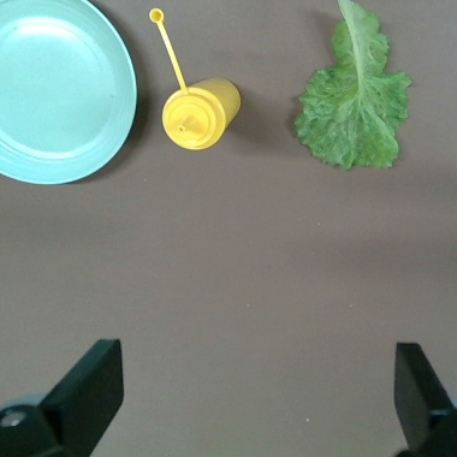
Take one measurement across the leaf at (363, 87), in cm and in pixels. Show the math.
Physical size ≈ 13.7 cm
Edges: (333, 164), (384, 36)
Apparent size = √((384 - 333)² + (164 - 36)²) = 138 px
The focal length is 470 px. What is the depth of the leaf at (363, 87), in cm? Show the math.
Depth = focal length · physical size / apparent size = 470 · 13.7 / 138 = 46.7 cm
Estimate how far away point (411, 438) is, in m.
0.125
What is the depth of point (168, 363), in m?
0.564
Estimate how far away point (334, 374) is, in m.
0.572
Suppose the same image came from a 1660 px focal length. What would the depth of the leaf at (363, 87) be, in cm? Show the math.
Depth = focal length · physical size / apparent size = 1660 · 13.7 / 138 = 164.8 cm
